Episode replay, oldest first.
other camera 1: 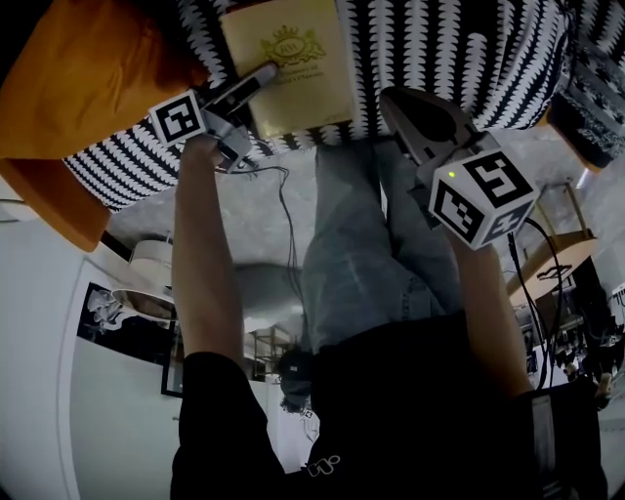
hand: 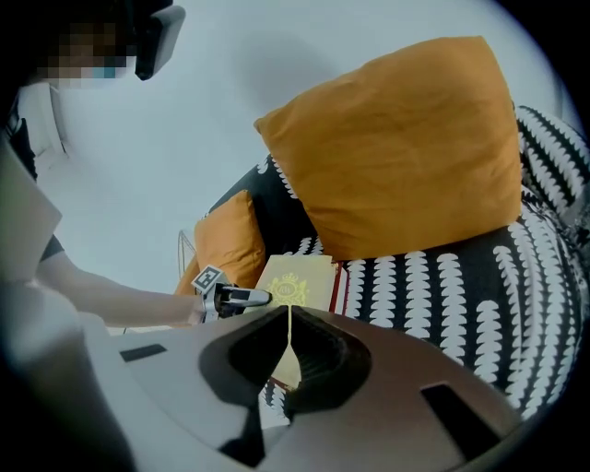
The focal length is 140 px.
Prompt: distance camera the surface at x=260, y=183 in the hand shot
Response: 43.3 centimeters.

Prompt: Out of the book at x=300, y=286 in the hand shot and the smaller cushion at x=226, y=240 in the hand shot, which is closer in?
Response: The book.

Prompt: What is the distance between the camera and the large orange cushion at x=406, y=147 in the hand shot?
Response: 14.3 centimeters.

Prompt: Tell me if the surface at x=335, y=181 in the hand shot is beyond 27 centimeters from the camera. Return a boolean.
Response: False

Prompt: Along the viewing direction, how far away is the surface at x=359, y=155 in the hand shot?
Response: 17.7 centimeters.

